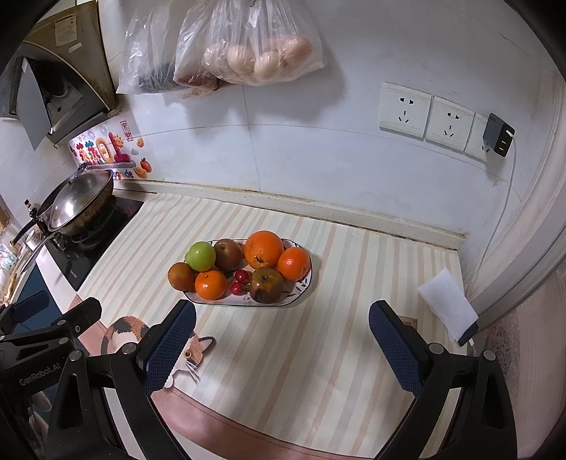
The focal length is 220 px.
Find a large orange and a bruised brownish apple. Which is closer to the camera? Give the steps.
Large orange: pixel (264, 249), depth ≈ 39.3 cm
Bruised brownish apple: pixel (265, 285), depth ≈ 35.5 cm
Comparison: 35.5 < 39.3
Closer to the camera: bruised brownish apple
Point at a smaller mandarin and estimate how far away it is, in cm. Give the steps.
Position in the image: (294, 264)
Opposite edges: (293, 247), (293, 281)
Span in pixels = 281 − 247 = 34 px
Actual span ≈ 6.2 cm
Distance = focal length × actual span ÷ span in pixels = 220 × 6.2 ÷ 34 = 40.1 cm
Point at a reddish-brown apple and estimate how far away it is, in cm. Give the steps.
Position in the image: (228, 254)
Opposite edges: (228, 239), (230, 271)
Span in pixels = √((230 − 228)² + (271 − 239)²) = 32 px
Actual span ≈ 6.5 cm
Distance = focal length × actual span ÷ span in pixels = 220 × 6.5 ÷ 32 = 44.7 cm
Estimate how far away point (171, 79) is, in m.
0.267
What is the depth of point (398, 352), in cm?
7.6
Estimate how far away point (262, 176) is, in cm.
52.0
